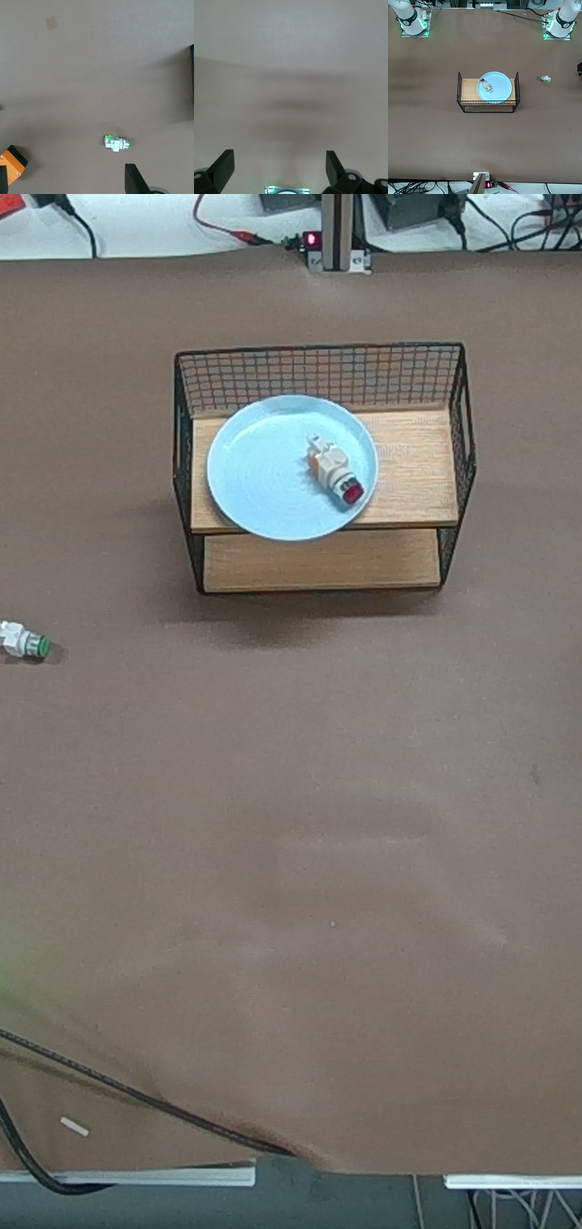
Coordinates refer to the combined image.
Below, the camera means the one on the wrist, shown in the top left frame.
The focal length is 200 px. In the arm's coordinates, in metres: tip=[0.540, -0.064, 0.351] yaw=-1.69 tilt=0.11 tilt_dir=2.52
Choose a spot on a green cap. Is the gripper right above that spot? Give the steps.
Green cap: at (117, 143)
Going straight down, the gripper lands at: (83, 91)
Offset right in the picture ≈ 0.083 m
Offset up in the picture ≈ -0.128 m
Picture right, in the arm's axes = (cos(yaw), sin(yaw)) = (cos(-1.69), sin(-1.69)) = (-0.119, -0.993)
Picture up, in the arm's axes = (-sin(yaw), cos(yaw)) = (0.993, -0.119)
Move = offset right × picture right + offset up × picture up = 0.083 × (-0.119, -0.993) + (-0.128) × (0.993, -0.119) = (-0.137, -0.067) m
New position = tip + move = (0.540, -0.064) + (-0.137, -0.067) = (0.403, -0.131) m
Distance to move = √((-0.137)² + (-0.067)²) = 0.153 m
Lined up (within 0.02 m)? 0.153 ≥ 0.02, so no
